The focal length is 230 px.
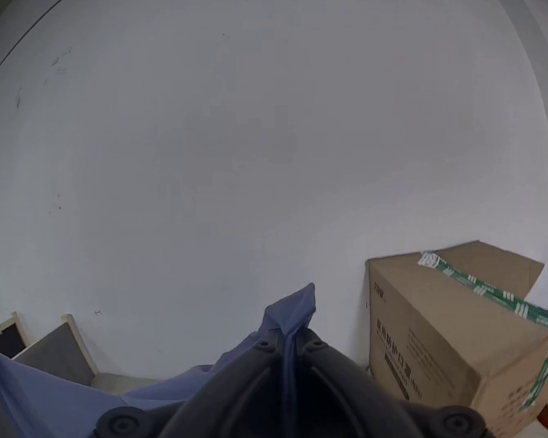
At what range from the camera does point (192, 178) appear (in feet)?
2.609

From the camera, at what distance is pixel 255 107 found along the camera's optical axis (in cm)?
75.8

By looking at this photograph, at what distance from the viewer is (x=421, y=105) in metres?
0.710

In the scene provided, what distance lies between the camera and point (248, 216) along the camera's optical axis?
0.801 metres

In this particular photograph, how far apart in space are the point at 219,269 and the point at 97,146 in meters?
0.765

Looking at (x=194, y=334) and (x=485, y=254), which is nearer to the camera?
(x=485, y=254)

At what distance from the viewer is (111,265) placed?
85.0 cm

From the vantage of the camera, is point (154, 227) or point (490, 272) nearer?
point (490, 272)

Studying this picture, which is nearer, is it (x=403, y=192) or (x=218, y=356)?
(x=403, y=192)

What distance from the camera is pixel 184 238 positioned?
2.690 ft

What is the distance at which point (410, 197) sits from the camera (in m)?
0.753

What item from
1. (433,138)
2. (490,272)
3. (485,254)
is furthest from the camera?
(433,138)

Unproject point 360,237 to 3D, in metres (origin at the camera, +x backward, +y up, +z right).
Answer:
(-0.787, -0.065, 0.306)

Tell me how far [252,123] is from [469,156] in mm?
881

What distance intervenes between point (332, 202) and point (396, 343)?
500 mm

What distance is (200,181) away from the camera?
79.5 centimetres

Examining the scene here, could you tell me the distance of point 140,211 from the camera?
817mm

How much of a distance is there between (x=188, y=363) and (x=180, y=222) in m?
0.652

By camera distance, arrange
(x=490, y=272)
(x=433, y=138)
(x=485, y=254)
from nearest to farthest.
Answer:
1. (x=490, y=272)
2. (x=485, y=254)
3. (x=433, y=138)

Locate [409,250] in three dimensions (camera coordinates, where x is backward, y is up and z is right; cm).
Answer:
(-77.1, -11.4, 51.0)

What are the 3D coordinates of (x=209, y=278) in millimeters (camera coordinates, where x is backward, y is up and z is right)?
(-832, -218, -242)

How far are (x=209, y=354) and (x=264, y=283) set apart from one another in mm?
432

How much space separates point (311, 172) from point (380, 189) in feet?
0.842
